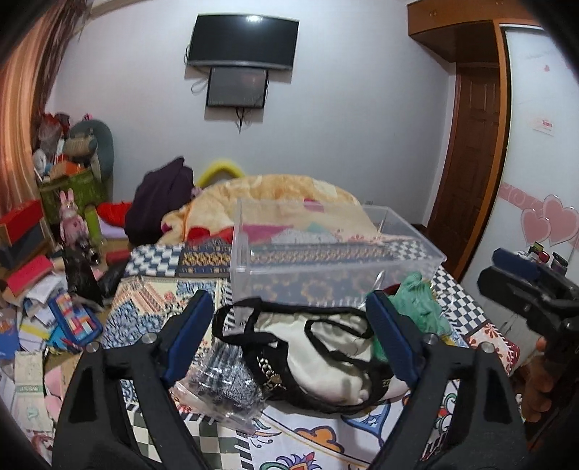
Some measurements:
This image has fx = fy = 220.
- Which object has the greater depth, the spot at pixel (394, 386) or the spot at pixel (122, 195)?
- the spot at pixel (122, 195)
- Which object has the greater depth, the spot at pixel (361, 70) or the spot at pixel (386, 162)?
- the spot at pixel (386, 162)
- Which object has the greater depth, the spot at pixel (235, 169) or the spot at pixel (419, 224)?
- the spot at pixel (419, 224)
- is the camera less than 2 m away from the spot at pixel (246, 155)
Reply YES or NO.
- YES
